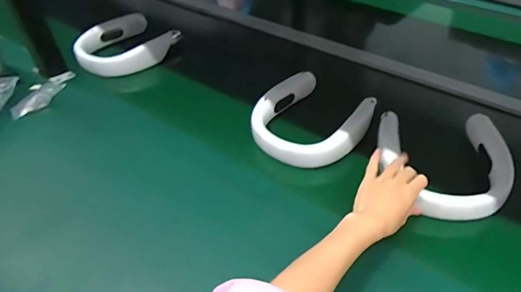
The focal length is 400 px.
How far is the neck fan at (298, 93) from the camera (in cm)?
69.3
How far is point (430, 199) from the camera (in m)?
0.599
